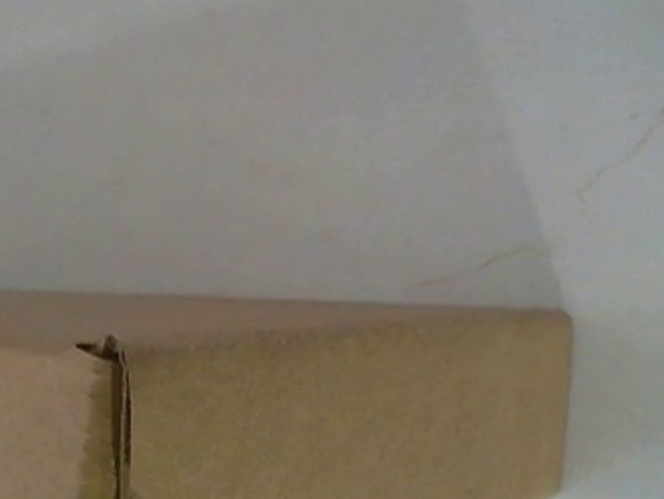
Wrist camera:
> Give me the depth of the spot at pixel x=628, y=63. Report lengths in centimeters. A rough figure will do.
around 22 centimeters
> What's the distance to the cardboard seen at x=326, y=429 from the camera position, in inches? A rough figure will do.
around 5 inches
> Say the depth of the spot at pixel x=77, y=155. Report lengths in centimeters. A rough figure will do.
around 35 centimeters
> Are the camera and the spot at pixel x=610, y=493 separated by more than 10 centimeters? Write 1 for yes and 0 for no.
1
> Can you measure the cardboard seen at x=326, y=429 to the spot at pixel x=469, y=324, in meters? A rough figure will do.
around 0.06 meters
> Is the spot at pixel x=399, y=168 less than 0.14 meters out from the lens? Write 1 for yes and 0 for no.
0
